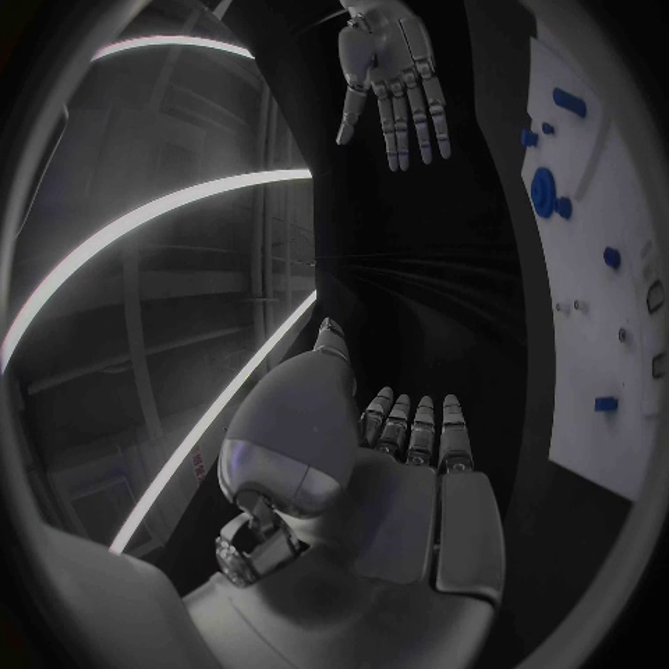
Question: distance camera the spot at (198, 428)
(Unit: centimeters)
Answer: 105.2

